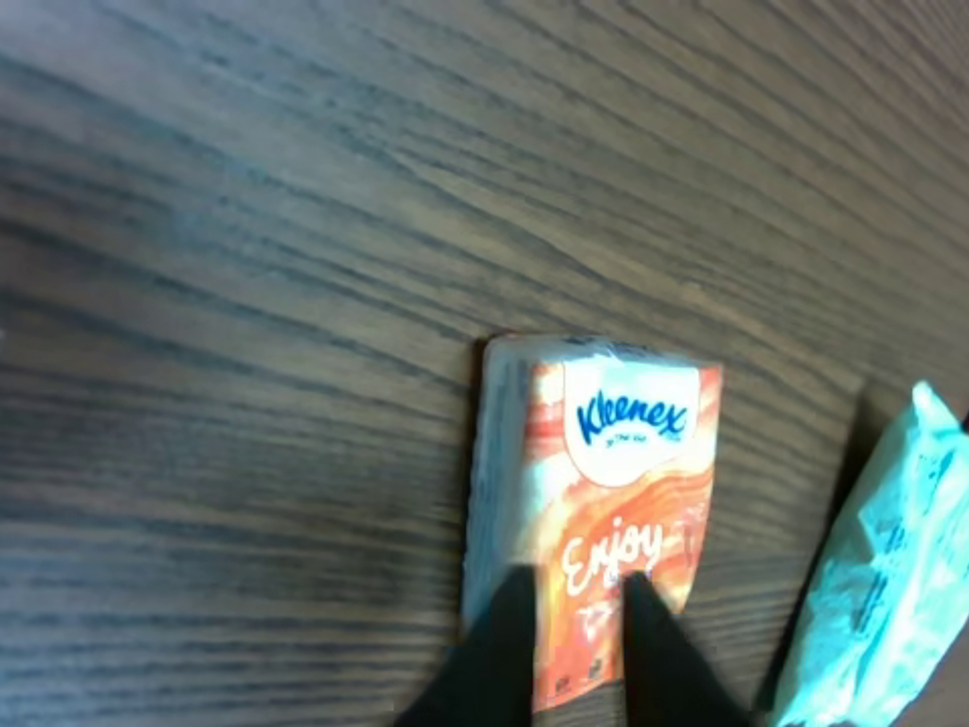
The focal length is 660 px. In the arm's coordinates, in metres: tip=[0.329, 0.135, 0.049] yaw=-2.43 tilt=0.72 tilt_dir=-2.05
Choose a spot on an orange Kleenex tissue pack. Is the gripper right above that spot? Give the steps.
Orange Kleenex tissue pack: at (598, 455)
Where the gripper would land: (416, 491)
Error right in the picture: about 0.024 m
Error up in the picture: about 0.011 m
Picture right, in the arm's axes = (cos(yaw), sin(yaw)) = (cos(-2.43), sin(-2.43)) = (-0.757, -0.653)
Picture up, in the arm's axes = (-sin(yaw), cos(yaw)) = (0.653, -0.757)
Move = error right * picture right + error up * picture up = 0.024 * (-0.757, -0.653) + 0.011 * (0.653, -0.757) = (-0.011, -0.024) m
Goal = tip + move = (0.329, 0.135) + (-0.011, -0.024) = (0.318, 0.111) m
Length of the move = sqrt((-0.011)^2 + (-0.024)^2) = 0.026 m
Lined up (within 0.02 m)? 0.026 >= 0.02, so no
